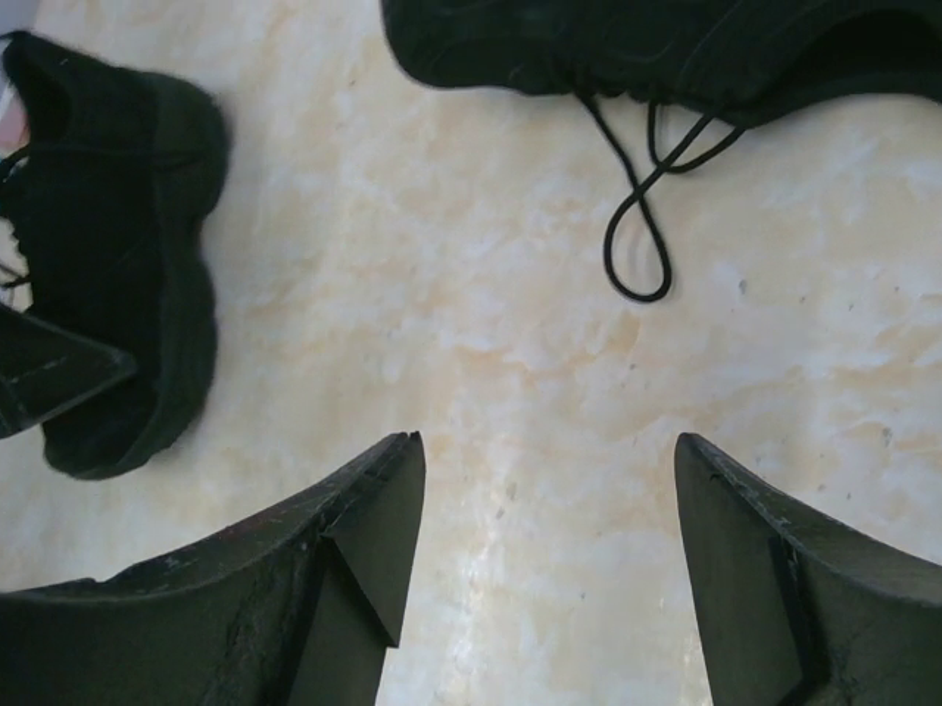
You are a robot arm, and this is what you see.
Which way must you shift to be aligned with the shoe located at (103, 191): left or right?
left

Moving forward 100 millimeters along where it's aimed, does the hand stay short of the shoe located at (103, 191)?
yep

